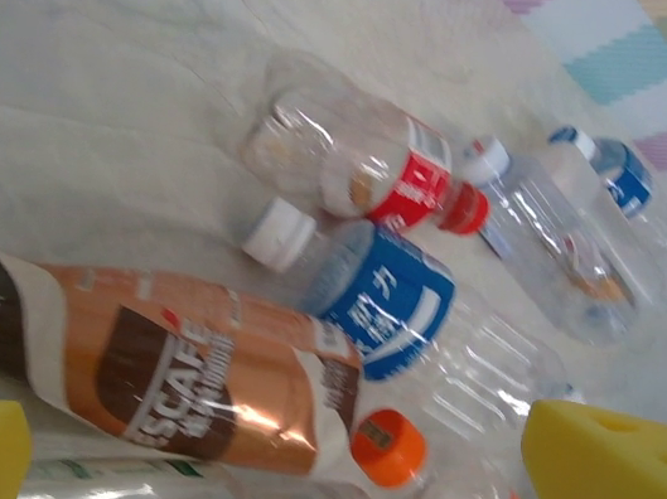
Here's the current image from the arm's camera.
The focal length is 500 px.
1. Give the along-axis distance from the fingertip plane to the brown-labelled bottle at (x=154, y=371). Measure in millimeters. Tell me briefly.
Roughly 45 mm.
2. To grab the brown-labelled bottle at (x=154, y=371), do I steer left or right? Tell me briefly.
left
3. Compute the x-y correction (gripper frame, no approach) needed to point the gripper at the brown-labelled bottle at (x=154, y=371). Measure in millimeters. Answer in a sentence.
The gripper should go 35 mm to the left and 26 mm down.
